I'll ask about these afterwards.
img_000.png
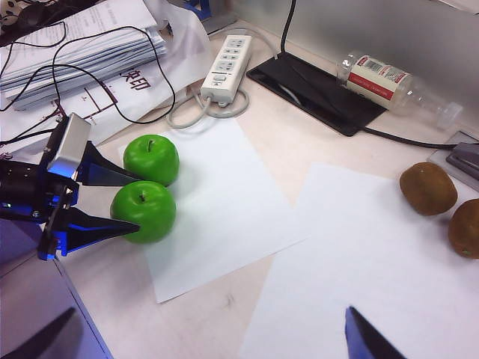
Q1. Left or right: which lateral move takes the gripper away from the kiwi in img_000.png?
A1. left

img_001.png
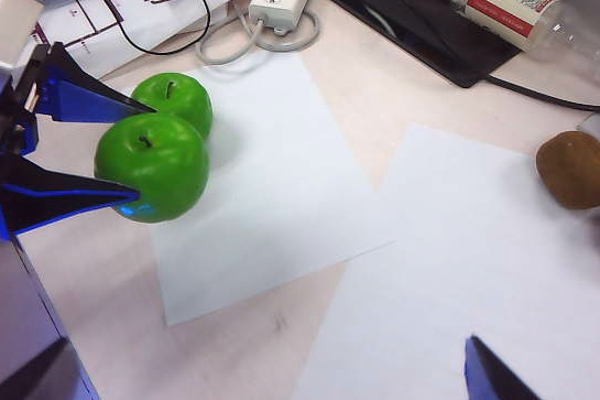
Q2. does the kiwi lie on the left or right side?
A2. right

